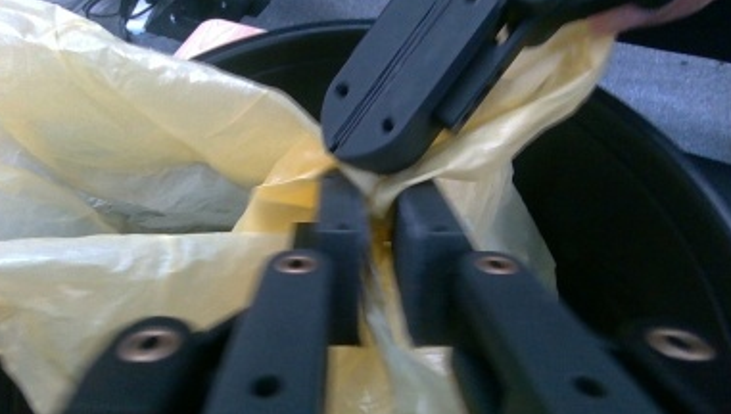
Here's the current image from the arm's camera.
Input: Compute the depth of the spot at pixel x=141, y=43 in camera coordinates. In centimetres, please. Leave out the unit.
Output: 155.3
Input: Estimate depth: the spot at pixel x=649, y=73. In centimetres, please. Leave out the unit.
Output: 145.1
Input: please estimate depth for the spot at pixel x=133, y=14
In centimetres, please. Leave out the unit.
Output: 159.0
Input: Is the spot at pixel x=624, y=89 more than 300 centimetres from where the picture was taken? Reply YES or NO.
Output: NO
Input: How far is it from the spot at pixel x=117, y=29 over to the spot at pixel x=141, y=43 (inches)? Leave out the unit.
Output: 4.4
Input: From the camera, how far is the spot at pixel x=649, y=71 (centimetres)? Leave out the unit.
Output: 145.8
